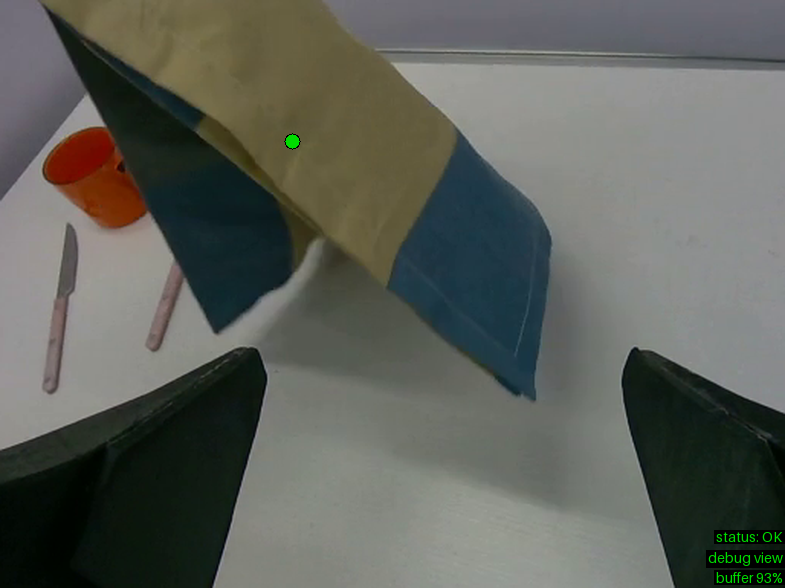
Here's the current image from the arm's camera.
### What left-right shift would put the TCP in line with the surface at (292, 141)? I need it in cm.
6.7 to the left

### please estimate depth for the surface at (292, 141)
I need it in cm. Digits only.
27.1

